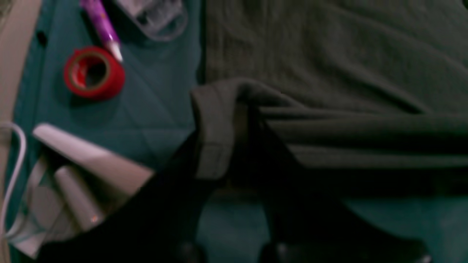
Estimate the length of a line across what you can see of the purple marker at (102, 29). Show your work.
True span: about 1.7 cm
Endpoints: (96, 33), (112, 24)
Span in the image = sqrt((112 - 96)^2 + (33 - 24)^2) = 18 px
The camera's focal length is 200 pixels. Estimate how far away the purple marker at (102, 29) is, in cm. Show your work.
Distance = focal length * true span / span in the image = 200 * 1.7 / 18 = 18.9 cm
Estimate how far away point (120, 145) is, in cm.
18.2
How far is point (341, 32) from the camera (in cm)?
19.5
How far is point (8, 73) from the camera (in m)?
0.199
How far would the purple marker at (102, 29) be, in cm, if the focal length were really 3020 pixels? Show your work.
Distance = focal length * true span / span in the image = 3020 * 1.7 / 18 = 285.2 cm
